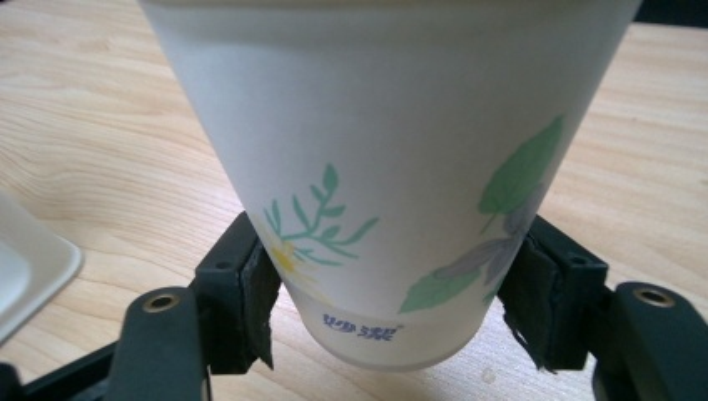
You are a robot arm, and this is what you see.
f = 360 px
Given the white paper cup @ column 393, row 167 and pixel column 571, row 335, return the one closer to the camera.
white paper cup @ column 393, row 167

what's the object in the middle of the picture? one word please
cup

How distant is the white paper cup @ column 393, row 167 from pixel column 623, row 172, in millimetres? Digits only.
212

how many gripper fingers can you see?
there are two gripper fingers.

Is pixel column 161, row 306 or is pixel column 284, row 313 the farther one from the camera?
pixel column 284, row 313

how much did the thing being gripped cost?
can't tell from the photo

